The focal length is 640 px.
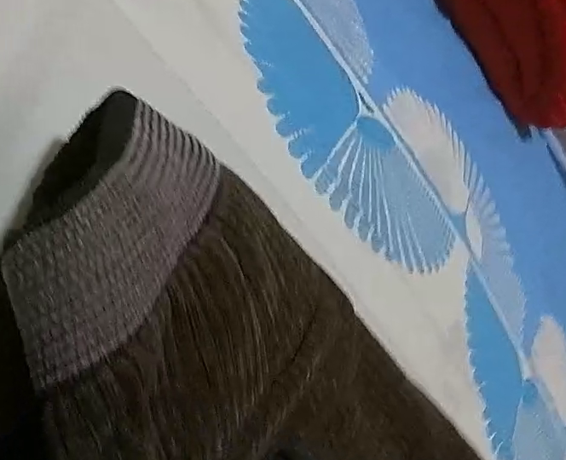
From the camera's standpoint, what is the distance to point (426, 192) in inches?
21.15

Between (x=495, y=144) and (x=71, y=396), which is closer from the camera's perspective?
(x=71, y=396)

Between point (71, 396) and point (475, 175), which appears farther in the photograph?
point (475, 175)

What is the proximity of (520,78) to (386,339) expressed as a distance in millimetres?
637

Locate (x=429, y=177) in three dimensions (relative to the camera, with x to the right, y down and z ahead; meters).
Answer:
(0.132, -0.048, 0.555)

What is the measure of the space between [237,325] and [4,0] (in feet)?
0.587

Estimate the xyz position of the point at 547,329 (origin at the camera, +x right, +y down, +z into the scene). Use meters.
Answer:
(0.322, 0.107, 0.703)

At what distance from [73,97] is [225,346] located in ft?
0.425

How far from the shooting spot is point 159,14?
0.337 meters

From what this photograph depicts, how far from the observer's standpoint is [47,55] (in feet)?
0.853

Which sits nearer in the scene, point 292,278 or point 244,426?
point 244,426

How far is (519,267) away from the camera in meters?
0.686

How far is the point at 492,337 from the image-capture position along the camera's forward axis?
0.549 meters

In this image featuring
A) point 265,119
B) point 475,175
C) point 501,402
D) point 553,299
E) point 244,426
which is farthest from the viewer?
point 553,299

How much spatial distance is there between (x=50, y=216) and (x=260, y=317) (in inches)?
3.92

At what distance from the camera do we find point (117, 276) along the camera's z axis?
0.573 ft

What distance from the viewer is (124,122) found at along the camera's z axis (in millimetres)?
205

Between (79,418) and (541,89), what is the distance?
34.60 inches

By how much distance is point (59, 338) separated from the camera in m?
0.155

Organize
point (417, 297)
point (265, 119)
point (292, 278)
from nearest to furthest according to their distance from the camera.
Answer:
1. point (292, 278)
2. point (265, 119)
3. point (417, 297)

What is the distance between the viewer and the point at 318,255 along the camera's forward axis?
14.51 inches

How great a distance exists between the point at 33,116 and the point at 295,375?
0.497 ft

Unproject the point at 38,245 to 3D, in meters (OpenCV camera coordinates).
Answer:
(-0.063, 0.003, 0.153)
